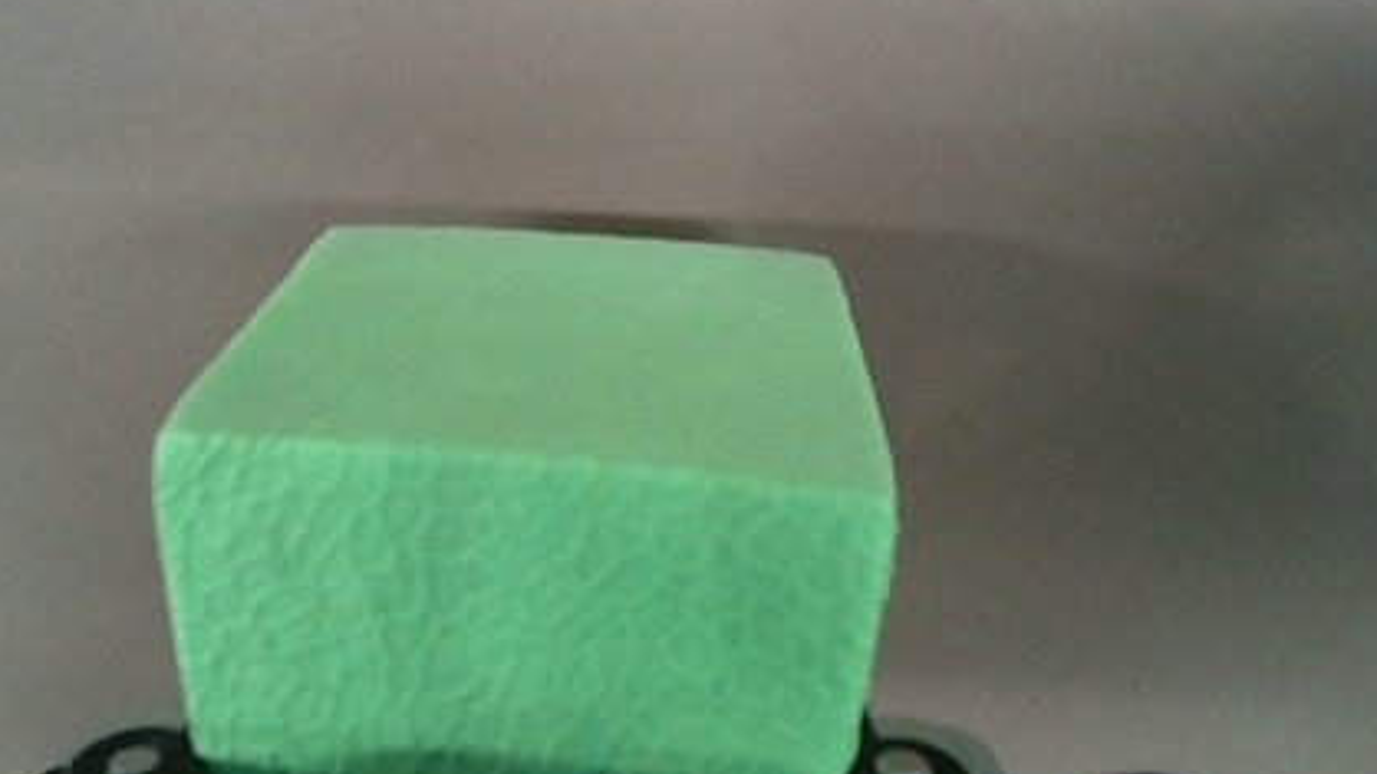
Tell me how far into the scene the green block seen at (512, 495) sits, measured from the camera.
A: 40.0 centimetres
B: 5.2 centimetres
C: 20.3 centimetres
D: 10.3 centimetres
D
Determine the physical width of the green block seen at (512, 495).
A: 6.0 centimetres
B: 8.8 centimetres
A
